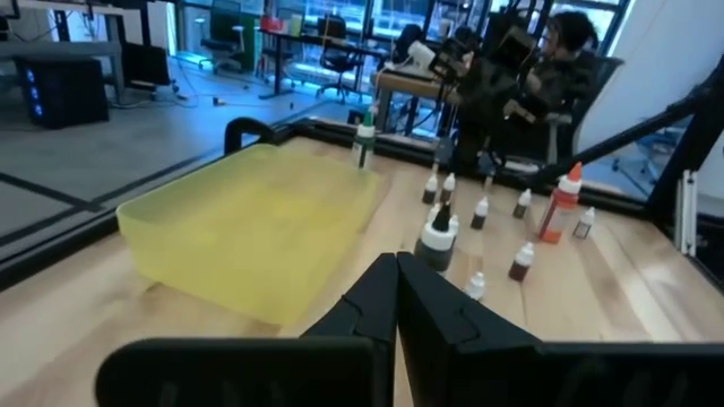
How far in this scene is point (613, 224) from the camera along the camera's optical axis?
64.7 centimetres

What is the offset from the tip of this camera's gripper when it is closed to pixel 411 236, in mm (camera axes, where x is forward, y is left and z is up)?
(386, -53, -21)

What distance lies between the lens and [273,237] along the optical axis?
1.443 feet

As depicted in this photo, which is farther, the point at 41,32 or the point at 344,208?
the point at 41,32

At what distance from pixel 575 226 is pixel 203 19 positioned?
5224mm

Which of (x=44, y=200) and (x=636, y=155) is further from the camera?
(x=636, y=155)

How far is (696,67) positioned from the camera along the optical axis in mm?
2481

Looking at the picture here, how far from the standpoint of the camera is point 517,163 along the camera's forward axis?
79.7 cm

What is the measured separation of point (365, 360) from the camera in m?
0.034

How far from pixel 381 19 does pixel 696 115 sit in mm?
3704

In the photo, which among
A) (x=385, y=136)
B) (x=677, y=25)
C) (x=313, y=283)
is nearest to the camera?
(x=313, y=283)

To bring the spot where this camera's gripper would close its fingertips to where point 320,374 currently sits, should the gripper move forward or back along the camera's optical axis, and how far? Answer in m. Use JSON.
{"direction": "back", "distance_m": 0.074}

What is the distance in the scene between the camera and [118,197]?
2091mm

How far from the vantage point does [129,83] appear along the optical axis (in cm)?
365.9

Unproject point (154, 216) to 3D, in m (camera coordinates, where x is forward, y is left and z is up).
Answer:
(0.370, 0.213, -0.010)

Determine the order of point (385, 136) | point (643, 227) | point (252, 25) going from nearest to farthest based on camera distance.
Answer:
1. point (643, 227)
2. point (385, 136)
3. point (252, 25)

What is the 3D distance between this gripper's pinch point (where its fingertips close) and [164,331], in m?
0.267

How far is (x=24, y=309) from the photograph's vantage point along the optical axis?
0.293m

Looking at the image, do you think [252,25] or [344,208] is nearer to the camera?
[344,208]

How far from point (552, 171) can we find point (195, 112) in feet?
12.239

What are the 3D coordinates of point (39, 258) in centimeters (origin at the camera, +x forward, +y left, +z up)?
(32.8, 29.5, -4.6)

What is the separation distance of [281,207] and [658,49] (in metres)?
3.137

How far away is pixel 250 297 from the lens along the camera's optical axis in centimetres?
31.5

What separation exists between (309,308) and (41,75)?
3514mm

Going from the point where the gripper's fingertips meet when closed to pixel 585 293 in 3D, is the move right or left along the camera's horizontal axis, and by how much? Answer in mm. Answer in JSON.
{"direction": "right", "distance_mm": 257}

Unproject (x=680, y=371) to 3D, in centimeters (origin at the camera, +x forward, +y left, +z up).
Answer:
(3.5, -3.0, -1.6)

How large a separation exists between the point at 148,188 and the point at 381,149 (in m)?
1.992
